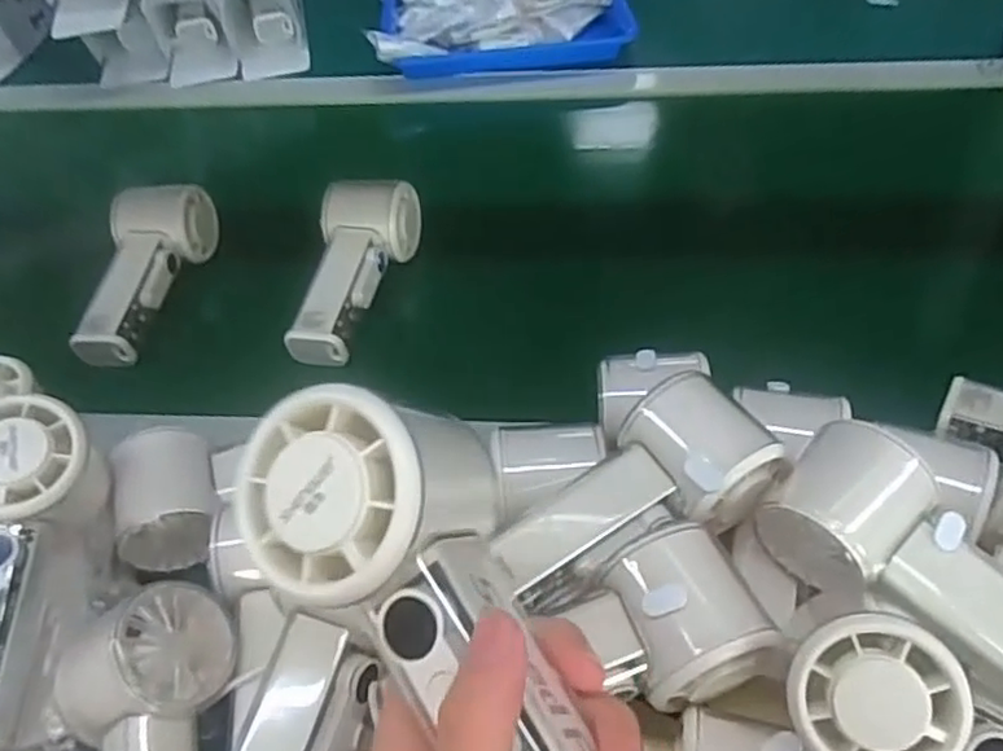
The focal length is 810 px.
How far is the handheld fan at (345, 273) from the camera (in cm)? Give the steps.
Opposite edges: (382, 180), (329, 366)
True span ≈ 13.4 cm
Span in the image = √((382 − 329)² + (366 − 180)²) = 193 px
Distance = focal length × true span / span in the image = 810 × 13.4 / 193 = 56.2 cm
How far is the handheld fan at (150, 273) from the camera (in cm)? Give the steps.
Opposite edges: (177, 184), (120, 366)
True span ≈ 13.6 cm
Span in the image = √((177 − 120)² + (366 − 184)²) = 191 px
Distance = focal length × true span / span in the image = 810 × 13.6 / 191 = 57.7 cm
